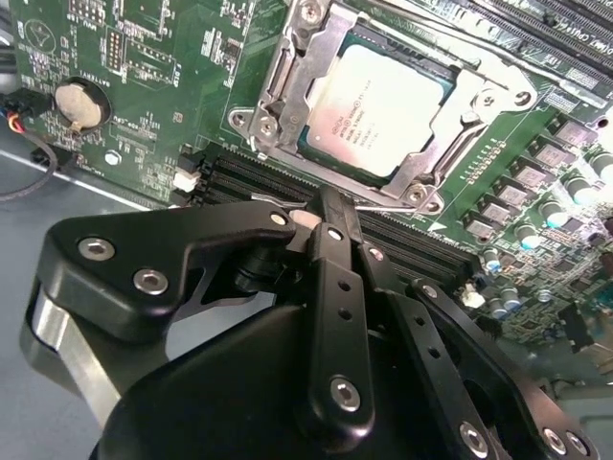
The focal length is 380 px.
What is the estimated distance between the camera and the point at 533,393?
90 millimetres

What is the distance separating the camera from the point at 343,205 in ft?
0.49

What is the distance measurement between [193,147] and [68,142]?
0.215 ft

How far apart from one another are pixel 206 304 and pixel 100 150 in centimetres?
12.6

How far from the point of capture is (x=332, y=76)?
0.14 m

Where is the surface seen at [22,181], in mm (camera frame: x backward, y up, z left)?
(-179, 22, 135)

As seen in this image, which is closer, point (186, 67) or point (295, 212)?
point (295, 212)

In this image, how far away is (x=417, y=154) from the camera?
0.15 m

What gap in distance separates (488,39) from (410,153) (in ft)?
0.15

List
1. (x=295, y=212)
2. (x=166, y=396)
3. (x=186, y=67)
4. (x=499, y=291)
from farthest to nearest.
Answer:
(x=499, y=291) → (x=186, y=67) → (x=295, y=212) → (x=166, y=396)

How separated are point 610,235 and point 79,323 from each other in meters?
0.20

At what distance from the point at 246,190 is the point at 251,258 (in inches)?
3.23

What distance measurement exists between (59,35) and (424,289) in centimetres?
17.0

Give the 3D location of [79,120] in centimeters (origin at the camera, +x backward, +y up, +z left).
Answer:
(-16.8, 4.8, 10.1)

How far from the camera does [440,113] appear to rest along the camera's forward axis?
140 mm

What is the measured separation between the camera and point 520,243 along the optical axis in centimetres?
17.3

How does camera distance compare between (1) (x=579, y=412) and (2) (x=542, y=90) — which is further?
(1) (x=579, y=412)

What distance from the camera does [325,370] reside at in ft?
0.21

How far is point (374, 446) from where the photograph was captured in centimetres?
6.5

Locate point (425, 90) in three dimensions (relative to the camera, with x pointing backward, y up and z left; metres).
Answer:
(-0.136, 0.049, -0.043)

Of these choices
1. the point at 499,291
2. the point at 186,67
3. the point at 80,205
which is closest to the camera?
the point at 186,67

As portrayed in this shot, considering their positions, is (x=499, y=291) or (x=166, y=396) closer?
(x=166, y=396)

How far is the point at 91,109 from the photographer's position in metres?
0.16
